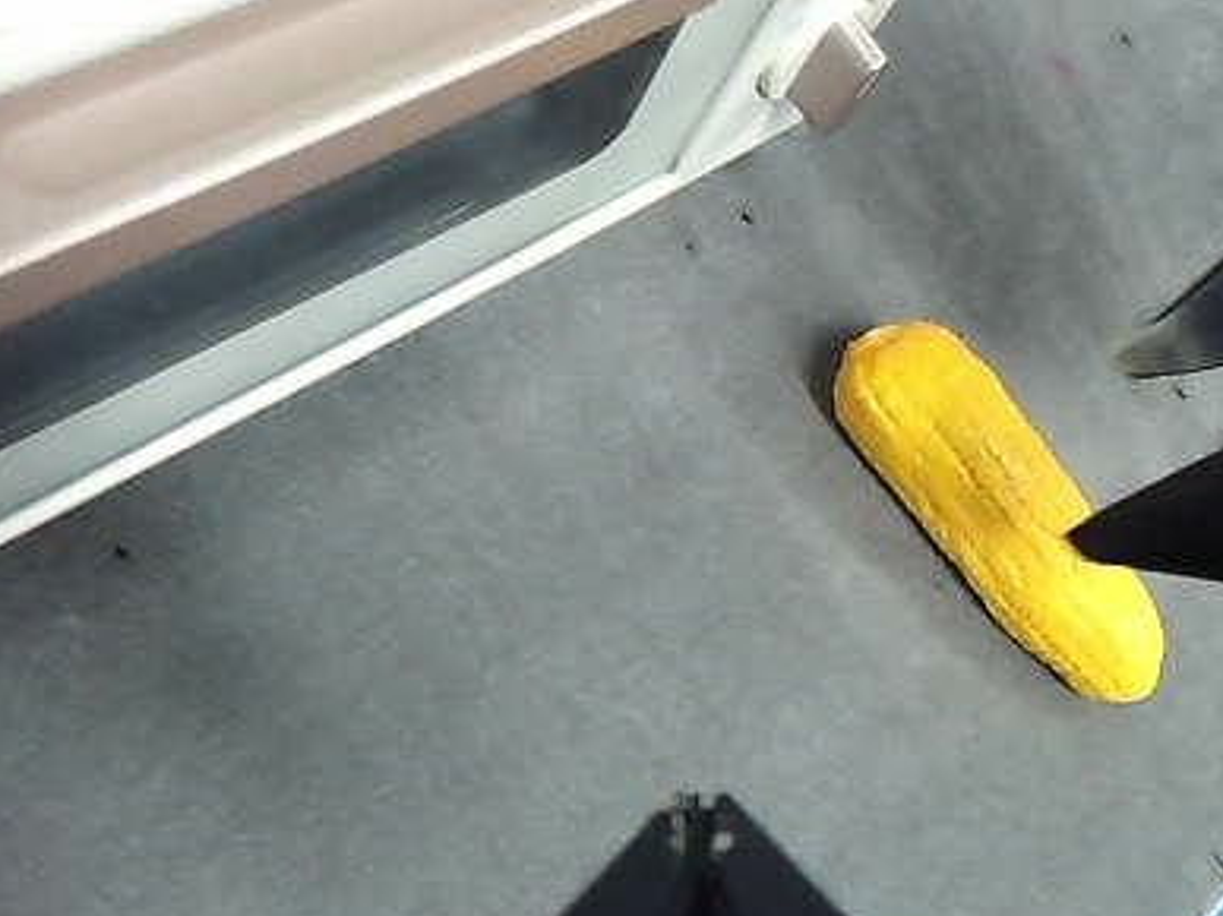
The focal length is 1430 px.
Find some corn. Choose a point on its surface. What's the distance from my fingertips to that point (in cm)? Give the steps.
Where the fingertips would meet: pixel (711, 899), depth ≈ 12.3 cm
Corn: pixel (924, 409), depth ≈ 41.8 cm
Ahead = object depth - fingertip depth = 41.8 - 12.3 = 29.5 cm
Right of the fingertips ≈ 6.4 cm
Down from the fingertips ≈ -7.2 cm
Straight-line distance = √(ahead² + right² + down²) = √(29.5² + 6.4² + (-7.2)²) = 31.0 cm
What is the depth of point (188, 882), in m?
0.334
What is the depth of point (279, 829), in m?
0.345
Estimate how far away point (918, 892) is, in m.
0.398
